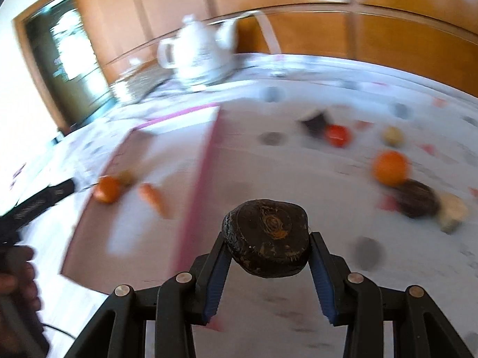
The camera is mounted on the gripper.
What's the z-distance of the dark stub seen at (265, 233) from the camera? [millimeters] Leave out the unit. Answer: 106
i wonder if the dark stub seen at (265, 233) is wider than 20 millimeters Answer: yes
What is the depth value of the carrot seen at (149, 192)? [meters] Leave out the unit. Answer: 0.222
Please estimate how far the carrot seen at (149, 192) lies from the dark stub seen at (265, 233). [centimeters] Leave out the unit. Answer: 18.0
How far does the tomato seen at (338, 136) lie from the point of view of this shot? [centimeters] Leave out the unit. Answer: 24.1
